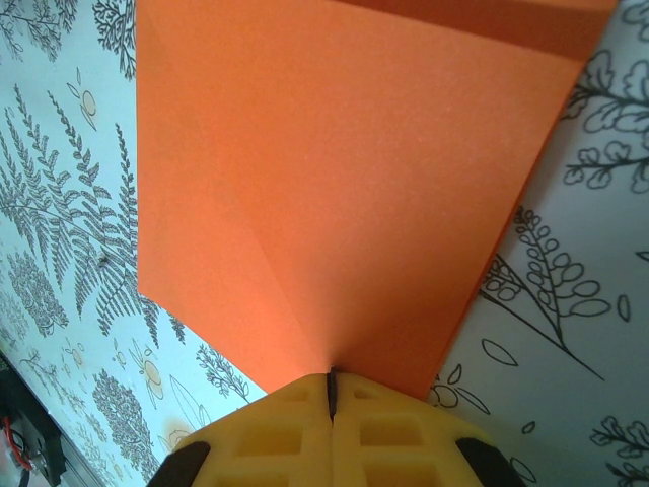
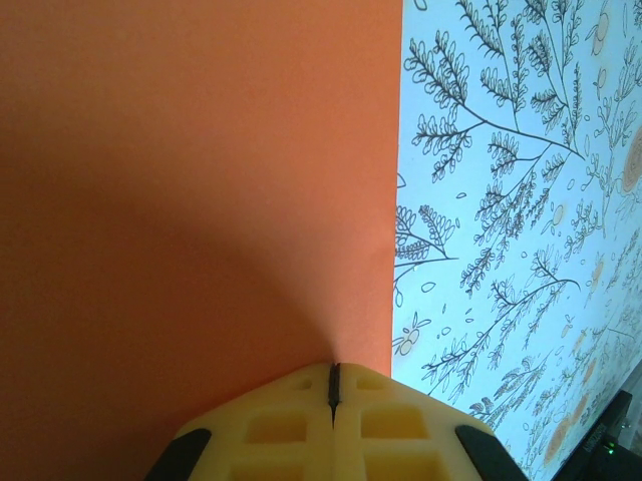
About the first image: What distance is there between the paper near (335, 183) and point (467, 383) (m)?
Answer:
0.045 m.
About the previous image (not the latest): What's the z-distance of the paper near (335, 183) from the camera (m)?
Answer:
0.075 m.
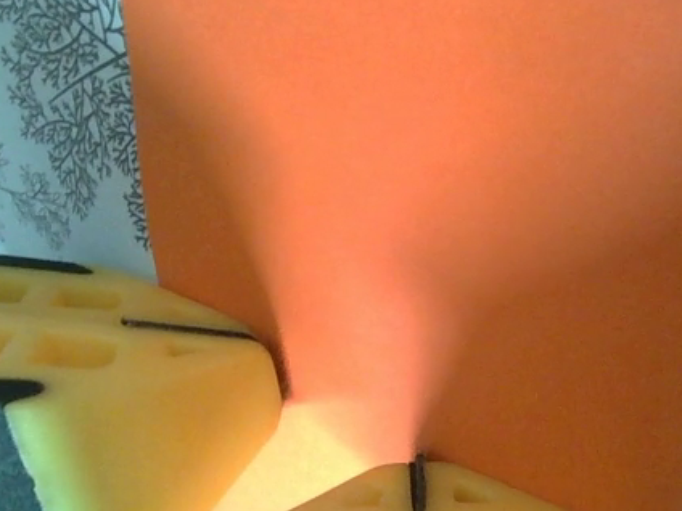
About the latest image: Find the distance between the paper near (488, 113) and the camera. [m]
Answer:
0.066 m.
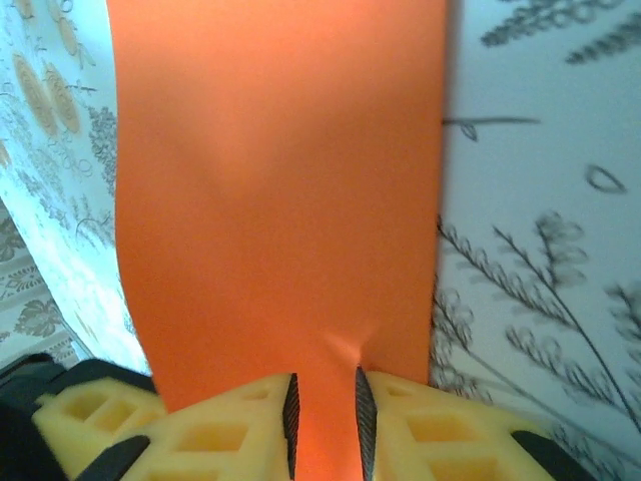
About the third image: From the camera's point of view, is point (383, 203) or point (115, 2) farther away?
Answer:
Point (115, 2).
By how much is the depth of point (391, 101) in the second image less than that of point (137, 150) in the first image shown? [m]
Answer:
0.031 m.
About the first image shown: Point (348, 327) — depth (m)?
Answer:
0.084 m.
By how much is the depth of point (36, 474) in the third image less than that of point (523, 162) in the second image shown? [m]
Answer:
0.054 m.
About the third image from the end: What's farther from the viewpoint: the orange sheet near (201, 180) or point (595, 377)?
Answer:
Point (595, 377).
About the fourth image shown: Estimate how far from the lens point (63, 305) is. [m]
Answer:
0.501 m.
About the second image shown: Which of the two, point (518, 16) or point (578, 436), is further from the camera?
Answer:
Point (578, 436).
